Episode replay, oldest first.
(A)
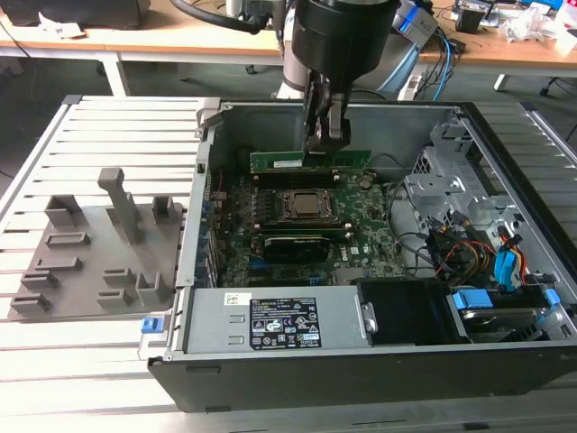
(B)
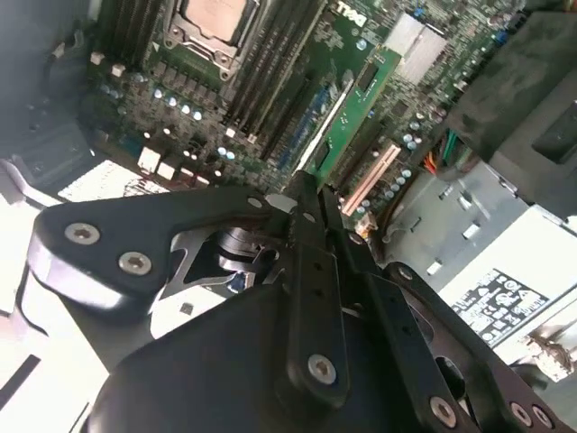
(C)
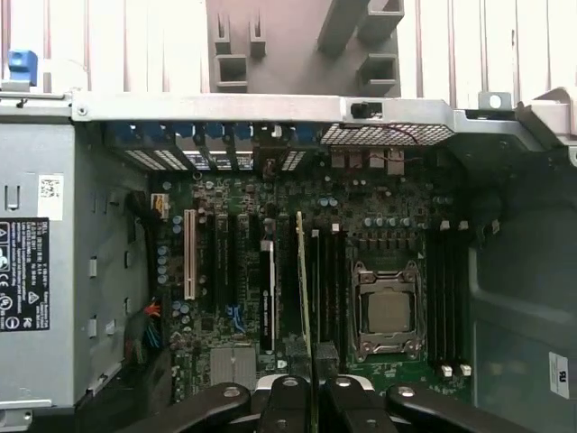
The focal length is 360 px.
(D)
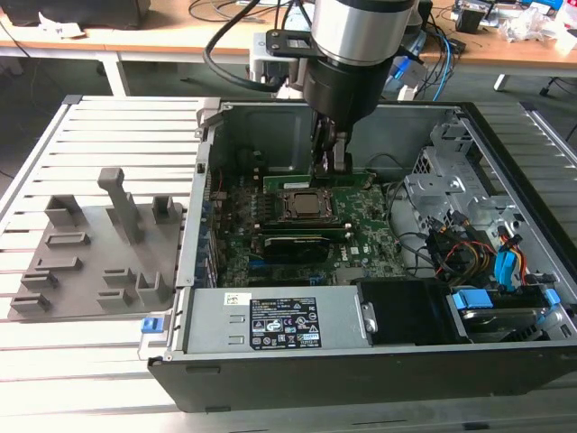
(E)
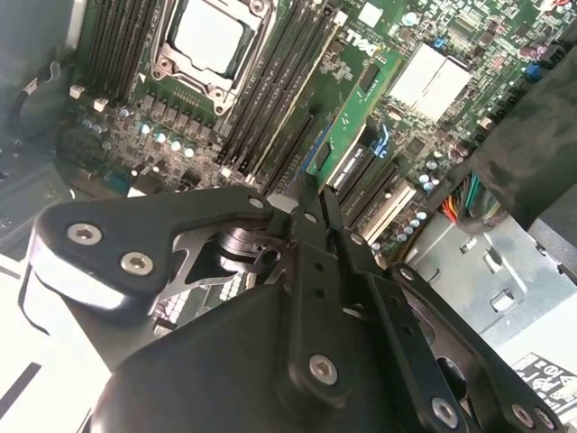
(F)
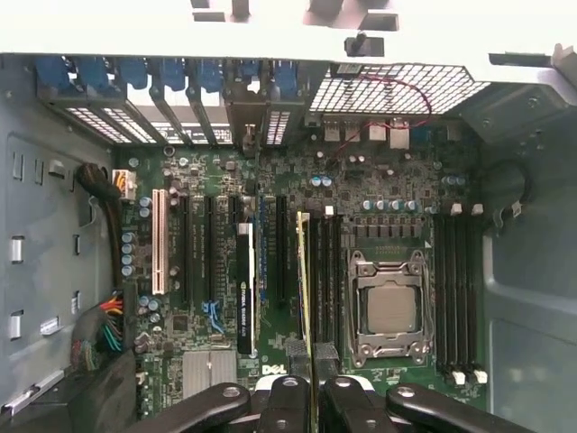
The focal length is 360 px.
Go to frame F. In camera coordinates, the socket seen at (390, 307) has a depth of 31.3 cm.
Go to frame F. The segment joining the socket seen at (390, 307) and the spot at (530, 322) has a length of 10.7 cm.
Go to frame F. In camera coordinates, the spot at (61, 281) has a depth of 22.3 cm.
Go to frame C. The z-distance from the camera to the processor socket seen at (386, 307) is 36.3 cm.
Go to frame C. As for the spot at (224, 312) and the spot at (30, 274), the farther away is the spot at (224, 312).
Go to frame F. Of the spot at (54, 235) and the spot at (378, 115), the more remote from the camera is the spot at (378, 115).
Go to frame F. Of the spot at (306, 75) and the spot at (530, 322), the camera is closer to the spot at (306, 75).
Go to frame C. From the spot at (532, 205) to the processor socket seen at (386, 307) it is 16.0 cm.
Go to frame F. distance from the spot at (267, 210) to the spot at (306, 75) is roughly 13.5 cm
